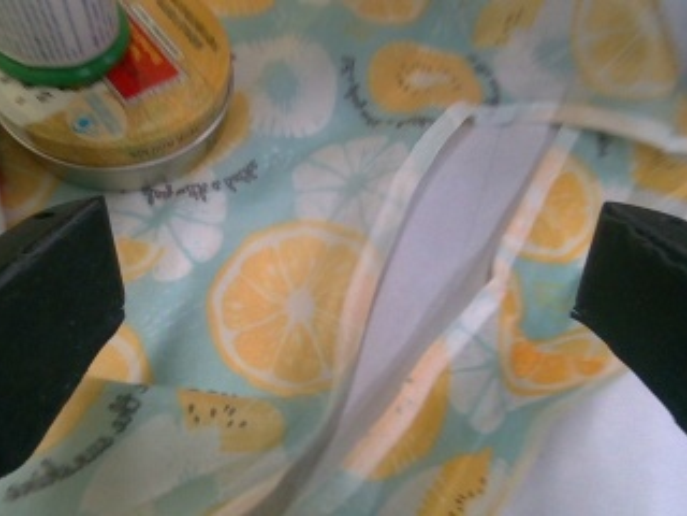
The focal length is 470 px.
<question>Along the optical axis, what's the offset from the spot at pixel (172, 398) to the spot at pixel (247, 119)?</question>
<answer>Around 55 millimetres</answer>
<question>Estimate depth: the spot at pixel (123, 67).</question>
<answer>Around 132 millimetres</answer>
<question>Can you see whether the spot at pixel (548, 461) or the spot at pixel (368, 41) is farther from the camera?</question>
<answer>The spot at pixel (368, 41)</answer>
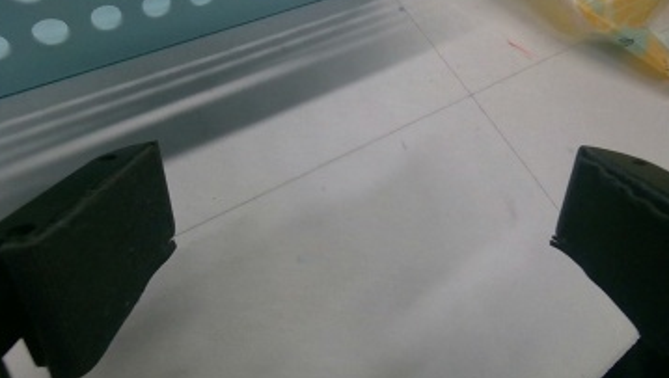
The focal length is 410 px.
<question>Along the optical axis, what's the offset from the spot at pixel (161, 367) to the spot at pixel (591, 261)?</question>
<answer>Around -29 millimetres</answer>
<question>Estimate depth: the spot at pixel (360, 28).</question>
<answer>Around 171 millimetres</answer>
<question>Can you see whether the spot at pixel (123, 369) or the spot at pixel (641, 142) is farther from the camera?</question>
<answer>The spot at pixel (641, 142)</answer>
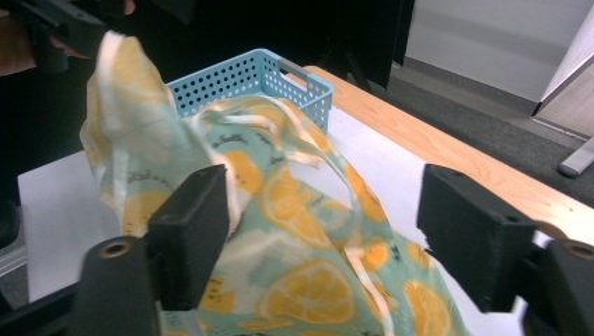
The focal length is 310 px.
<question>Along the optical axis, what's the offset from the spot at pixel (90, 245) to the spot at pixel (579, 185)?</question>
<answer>Around 788 millimetres</answer>
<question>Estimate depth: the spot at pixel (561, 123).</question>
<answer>Around 1438 millimetres</answer>
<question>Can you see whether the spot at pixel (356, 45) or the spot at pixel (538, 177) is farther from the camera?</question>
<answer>The spot at pixel (356, 45)</answer>
